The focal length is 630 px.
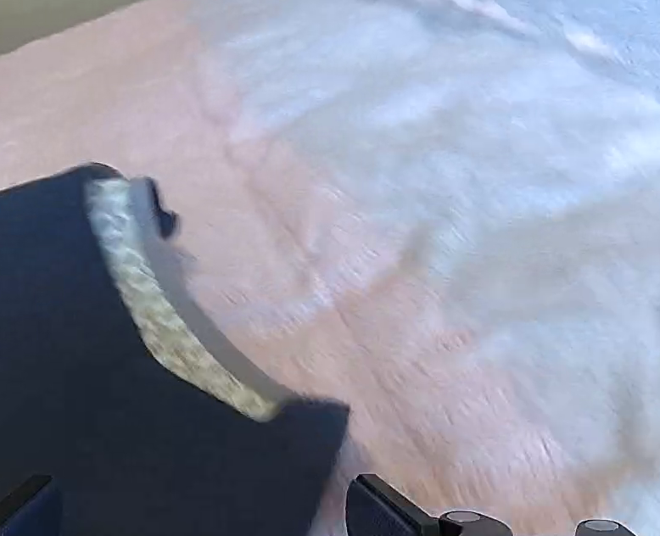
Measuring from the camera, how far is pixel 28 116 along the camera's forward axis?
2.393 ft

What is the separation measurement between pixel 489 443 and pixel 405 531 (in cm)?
9.6

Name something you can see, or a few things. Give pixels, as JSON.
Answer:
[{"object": "garment", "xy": [30, 392]}]

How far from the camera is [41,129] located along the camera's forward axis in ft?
2.154

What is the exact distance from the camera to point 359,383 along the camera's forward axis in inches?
8.73

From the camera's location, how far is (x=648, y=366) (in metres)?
0.197

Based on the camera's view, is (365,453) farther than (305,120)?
No

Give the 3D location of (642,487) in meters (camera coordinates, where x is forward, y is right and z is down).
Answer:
(0.160, 0.094, 0.059)

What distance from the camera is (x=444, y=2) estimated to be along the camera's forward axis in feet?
2.214

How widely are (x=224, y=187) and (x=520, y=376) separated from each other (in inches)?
9.44

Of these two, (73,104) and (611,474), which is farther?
(73,104)

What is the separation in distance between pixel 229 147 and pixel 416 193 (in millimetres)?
176

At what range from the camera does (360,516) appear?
0.117 m

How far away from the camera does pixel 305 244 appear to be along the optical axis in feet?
1.005

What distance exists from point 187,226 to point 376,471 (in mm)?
212

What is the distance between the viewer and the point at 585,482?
167mm

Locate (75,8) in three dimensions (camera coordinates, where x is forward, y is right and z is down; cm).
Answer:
(200.0, -86.4, -95.6)

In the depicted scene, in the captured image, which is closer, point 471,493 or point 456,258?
point 471,493
